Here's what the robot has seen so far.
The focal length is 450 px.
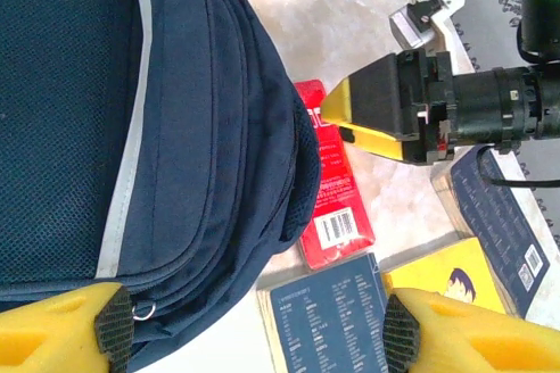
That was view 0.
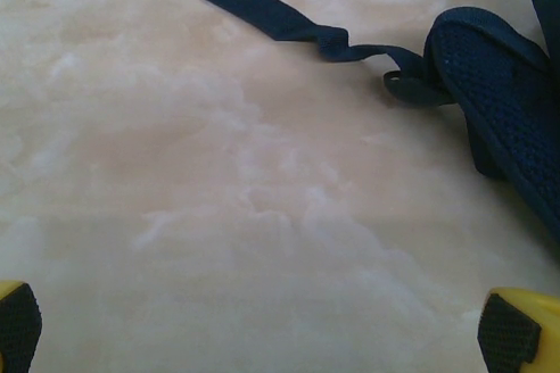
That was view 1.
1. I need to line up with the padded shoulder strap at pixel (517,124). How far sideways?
3.5 inches to the right
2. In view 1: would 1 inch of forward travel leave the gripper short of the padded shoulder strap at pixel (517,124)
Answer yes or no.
yes
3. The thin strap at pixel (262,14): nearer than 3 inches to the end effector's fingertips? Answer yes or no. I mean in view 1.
no
